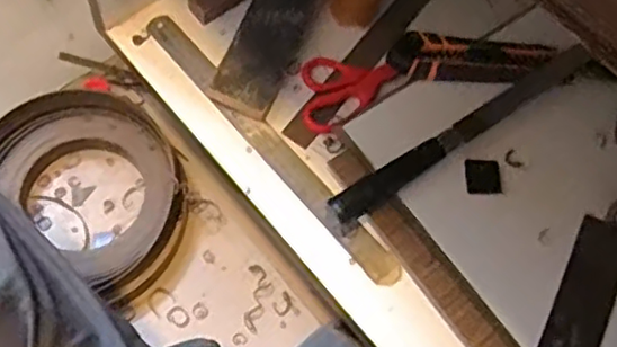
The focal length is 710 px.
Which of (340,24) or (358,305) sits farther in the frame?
(340,24)

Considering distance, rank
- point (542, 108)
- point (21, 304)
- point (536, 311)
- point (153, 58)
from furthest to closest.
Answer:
1. point (153, 58)
2. point (542, 108)
3. point (536, 311)
4. point (21, 304)

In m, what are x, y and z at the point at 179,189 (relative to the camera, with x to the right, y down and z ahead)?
(-0.135, 0.017, 0.740)

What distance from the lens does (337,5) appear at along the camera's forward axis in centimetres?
69.5

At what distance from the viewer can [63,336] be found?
49.1cm

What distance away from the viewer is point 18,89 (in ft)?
2.751

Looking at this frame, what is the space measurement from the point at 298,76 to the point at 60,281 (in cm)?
29.9

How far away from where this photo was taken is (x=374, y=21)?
2.371 feet

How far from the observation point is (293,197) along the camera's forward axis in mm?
641

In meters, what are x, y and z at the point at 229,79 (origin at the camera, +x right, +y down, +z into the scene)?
(-0.074, -0.088, 0.661)

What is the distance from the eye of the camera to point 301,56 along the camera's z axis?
68.7 centimetres

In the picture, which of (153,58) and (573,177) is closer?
(573,177)

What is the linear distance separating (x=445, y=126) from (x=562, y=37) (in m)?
0.173

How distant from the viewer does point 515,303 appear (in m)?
0.580

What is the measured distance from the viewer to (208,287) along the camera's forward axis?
0.747 metres

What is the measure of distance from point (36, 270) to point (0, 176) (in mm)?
300

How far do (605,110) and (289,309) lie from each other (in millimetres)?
359

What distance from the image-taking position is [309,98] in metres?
0.681

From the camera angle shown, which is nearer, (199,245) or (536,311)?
(536,311)

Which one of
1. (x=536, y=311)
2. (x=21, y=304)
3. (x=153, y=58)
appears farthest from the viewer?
(x=153, y=58)

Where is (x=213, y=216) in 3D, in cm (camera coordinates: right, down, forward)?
(-10.4, 4.7, 77.3)

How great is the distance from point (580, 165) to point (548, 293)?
120 mm

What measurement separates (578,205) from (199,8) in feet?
1.319
